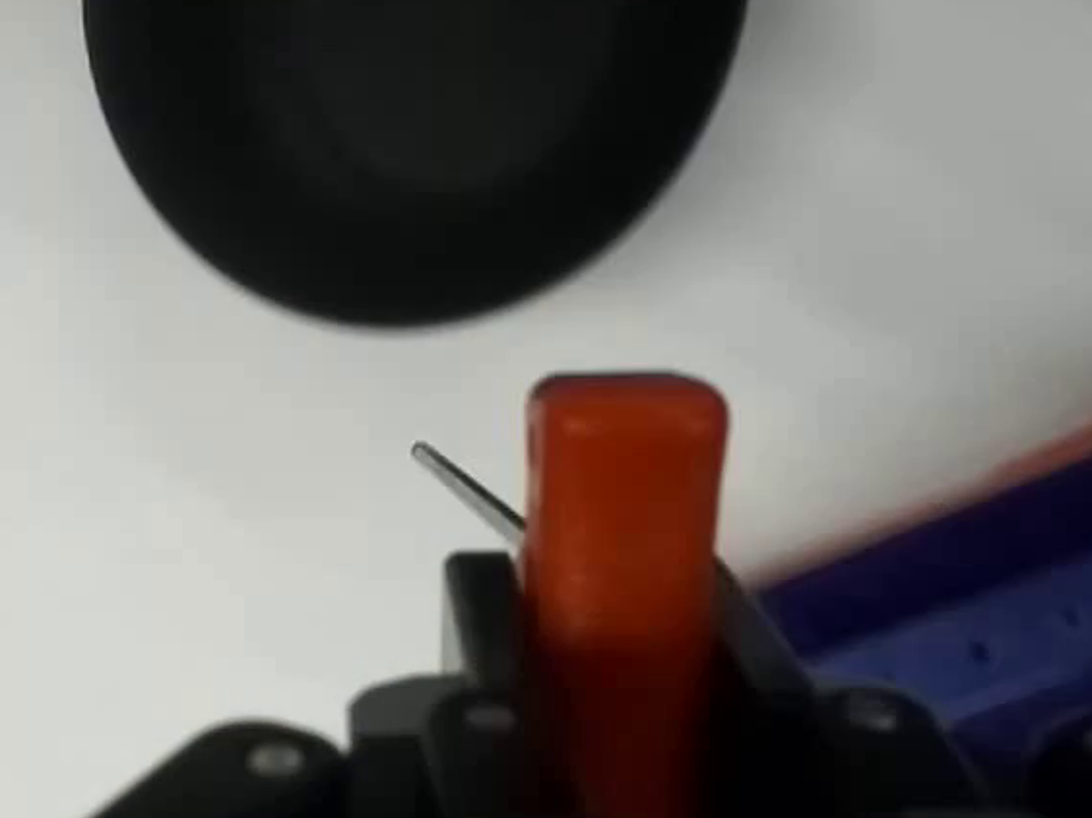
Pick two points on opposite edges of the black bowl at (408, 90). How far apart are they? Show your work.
True size ~ 16.2 cm
Edge pixels: (107, 118), (705, 118)
Size in pixels = 705 - 107 = 598 px
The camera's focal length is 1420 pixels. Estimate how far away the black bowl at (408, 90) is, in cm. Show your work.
Distance from the camera = focal length * true size / size in pixels = 1420 * 16.2 / 598 = 38.5 cm
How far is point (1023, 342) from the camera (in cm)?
40.2
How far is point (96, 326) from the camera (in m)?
0.462
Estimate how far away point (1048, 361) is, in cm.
40.0
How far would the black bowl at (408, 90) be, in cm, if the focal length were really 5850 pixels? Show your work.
Distance from the camera = focal length * true size / size in pixels = 5850 * 16.2 / 598 = 158.5 cm
